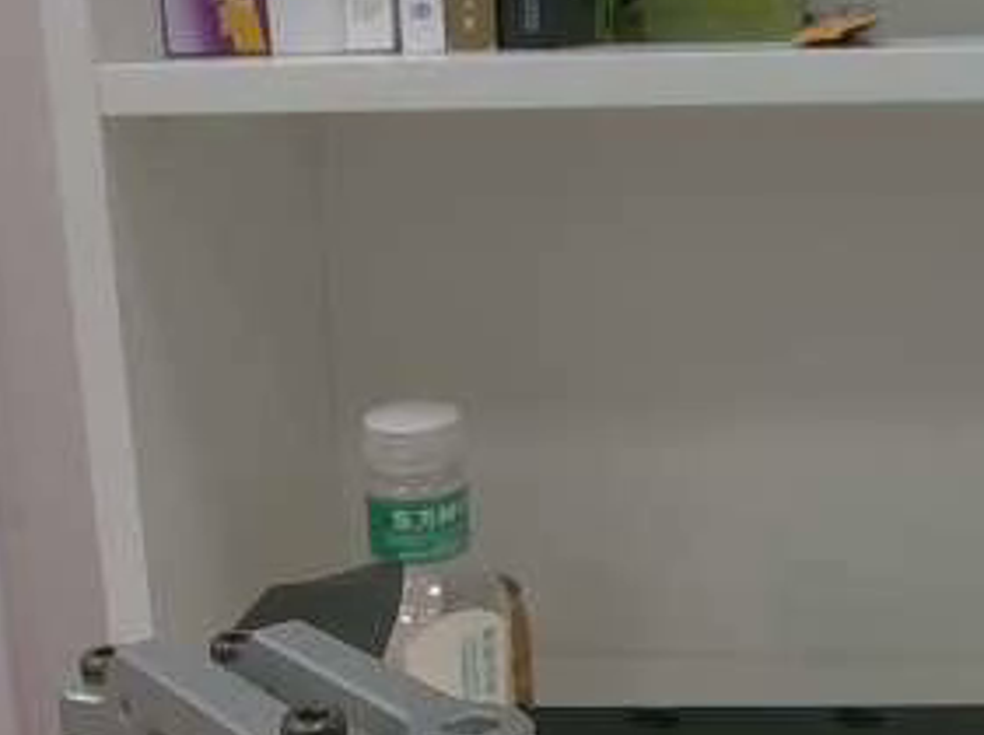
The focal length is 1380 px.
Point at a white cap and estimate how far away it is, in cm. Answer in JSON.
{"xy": [414, 442], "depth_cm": 53.5}
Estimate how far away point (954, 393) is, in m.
0.73
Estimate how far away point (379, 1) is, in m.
0.53
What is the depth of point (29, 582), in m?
0.81
